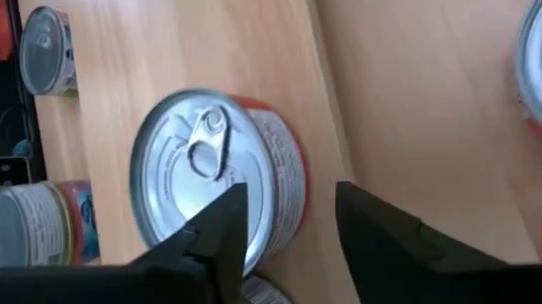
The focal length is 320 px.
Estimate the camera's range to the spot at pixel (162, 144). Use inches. About 5.8 inches.
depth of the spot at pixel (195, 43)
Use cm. About 18.2 centimetres.
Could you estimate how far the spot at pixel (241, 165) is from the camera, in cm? About 12.8 centimetres.
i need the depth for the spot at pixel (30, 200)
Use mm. About 256 millimetres.
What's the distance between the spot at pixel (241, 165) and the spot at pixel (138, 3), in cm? About 14.8 centimetres.
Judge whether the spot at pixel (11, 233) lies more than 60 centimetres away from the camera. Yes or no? No.
